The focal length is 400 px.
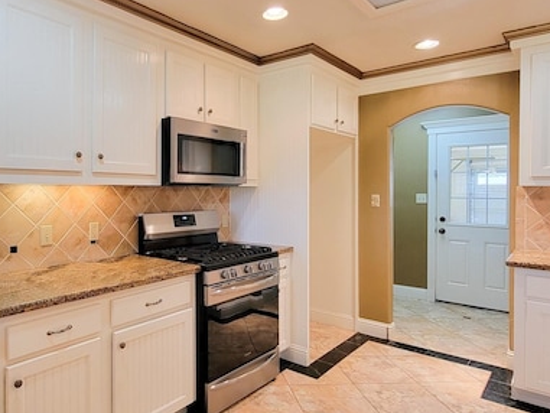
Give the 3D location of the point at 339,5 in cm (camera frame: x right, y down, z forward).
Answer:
(35, -116, 241)

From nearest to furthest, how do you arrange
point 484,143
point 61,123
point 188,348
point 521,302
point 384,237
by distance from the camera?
point 61,123, point 188,348, point 521,302, point 384,237, point 484,143

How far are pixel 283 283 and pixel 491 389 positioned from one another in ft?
5.03

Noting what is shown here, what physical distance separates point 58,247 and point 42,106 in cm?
81

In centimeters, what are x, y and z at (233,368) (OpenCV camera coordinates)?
(-28, 102, 250)

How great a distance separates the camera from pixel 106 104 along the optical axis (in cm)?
209

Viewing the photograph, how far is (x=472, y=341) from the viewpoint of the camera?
13.0ft

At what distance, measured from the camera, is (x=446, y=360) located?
3.47 metres

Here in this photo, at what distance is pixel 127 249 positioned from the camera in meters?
2.52

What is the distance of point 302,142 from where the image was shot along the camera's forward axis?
3.11 m

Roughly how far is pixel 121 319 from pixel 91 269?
0.40m

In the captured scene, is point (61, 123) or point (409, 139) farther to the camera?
point (409, 139)

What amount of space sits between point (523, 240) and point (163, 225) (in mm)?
2617

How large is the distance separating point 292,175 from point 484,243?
9.66 feet

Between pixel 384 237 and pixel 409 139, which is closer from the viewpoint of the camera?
pixel 384 237

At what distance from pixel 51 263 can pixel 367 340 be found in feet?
9.29

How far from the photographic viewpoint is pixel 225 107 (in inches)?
116

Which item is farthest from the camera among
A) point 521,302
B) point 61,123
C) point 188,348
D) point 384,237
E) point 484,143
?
point 484,143

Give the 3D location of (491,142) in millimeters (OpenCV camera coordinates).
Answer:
(2352, -719, 4985)

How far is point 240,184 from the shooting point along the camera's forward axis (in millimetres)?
3003

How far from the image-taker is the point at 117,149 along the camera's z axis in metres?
2.16

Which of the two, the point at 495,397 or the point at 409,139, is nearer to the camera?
the point at 495,397

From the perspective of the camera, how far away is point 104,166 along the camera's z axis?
2.08 m
